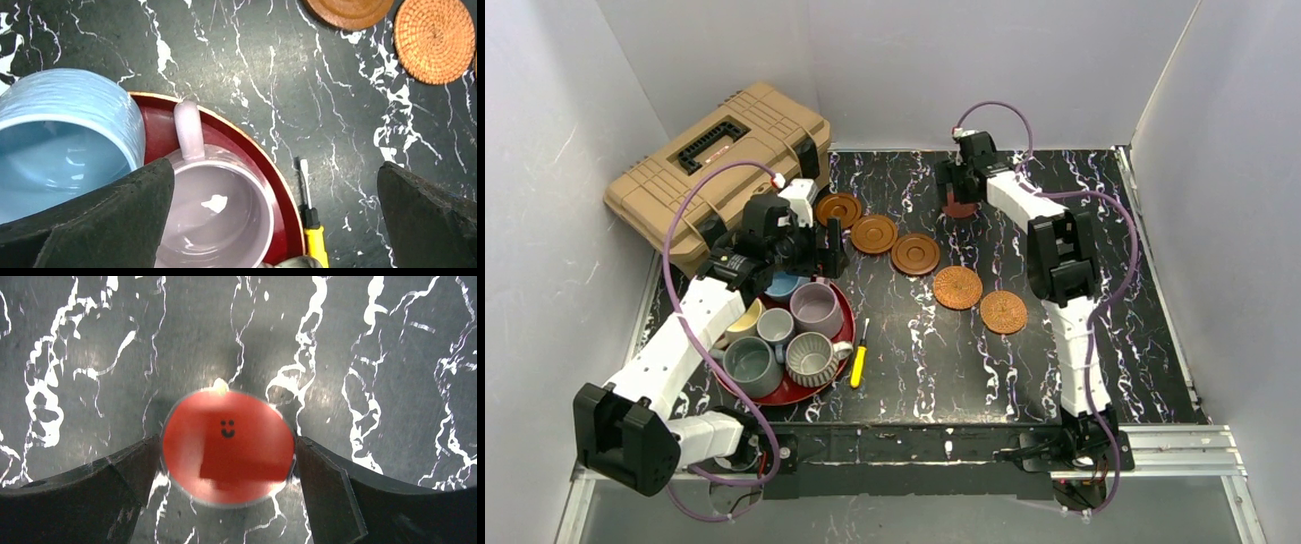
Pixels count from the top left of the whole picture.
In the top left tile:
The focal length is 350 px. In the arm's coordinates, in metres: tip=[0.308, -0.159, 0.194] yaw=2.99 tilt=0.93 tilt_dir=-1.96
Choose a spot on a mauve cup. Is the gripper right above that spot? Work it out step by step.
Mauve cup: pixel (214, 219)
Where the gripper would land: (225, 147)
Gap right in the image ≈ -0.009 m
Gap up in the image ≈ -0.058 m
Image right, in the arm's axes = (cos(yaw), sin(yaw)) = (cos(2.99), sin(2.99)) = (-0.989, 0.151)
Image up, in the arm's axes = (-sin(yaw), cos(yaw)) = (-0.151, -0.989)
Move = gap right × image right + gap up × image up = -0.009 × (-0.989, 0.151) + (-0.058) × (-0.151, -0.989) = (0.018, 0.056) m
Goal = tip + move = (0.308, -0.159) + (0.018, 0.056) = (0.326, -0.103) m
Distance to move = √(0.018² + 0.056²) = 0.059 m
Lined up (within 0.02 m)? 0.059 ≥ 0.02, so no
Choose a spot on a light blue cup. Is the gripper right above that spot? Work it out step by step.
Light blue cup: pixel (44, 144)
Where the gripper would land: (225, 147)
Gap right in the image ≈ -0.135 m
Gap up in the image ≈ 0.004 m
Image right, in the arm's axes = (cos(yaw), sin(yaw)) = (cos(2.99), sin(2.99)) = (-0.989, 0.151)
Image up, in the arm's axes = (-sin(yaw), cos(yaw)) = (-0.151, -0.989)
Move = gap right × image right + gap up × image up = -0.135 × (-0.989, 0.151) + 0.004 × (-0.151, -0.989) = (0.133, -0.024) m
Goal = tip + move = (0.308, -0.159) + (0.133, -0.024) = (0.441, -0.183) m
Distance to move = √(0.133² + (-0.024)²) = 0.135 m
Lined up (within 0.02 m)? 0.135 ≥ 0.02, so no
